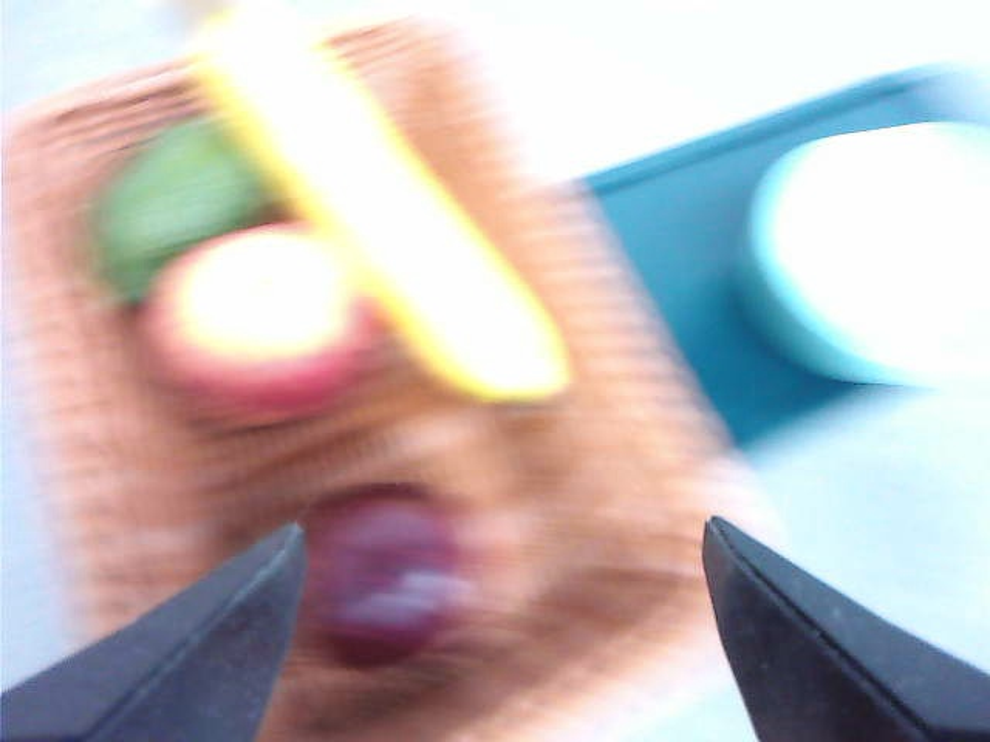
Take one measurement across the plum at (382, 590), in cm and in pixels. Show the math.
True size ≈ 5.6 cm
Opposite edges: (378, 664), (388, 486)
Size in pixels = √((388 − 378)² + (664 − 486)²) = 178 px
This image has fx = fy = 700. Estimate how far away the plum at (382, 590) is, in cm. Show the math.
Distance from the camera = focal length × true size ÷ size in pixels = 700 × 5.6 ÷ 178 = 22.0 cm
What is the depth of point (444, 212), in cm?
31.7
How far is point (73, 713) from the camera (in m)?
0.07
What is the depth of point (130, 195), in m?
0.26
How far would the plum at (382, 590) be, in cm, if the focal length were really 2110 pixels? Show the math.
Distance from the camera = focal length × true size ÷ size in pixels = 2110 × 5.6 ÷ 178 = 66.4 cm
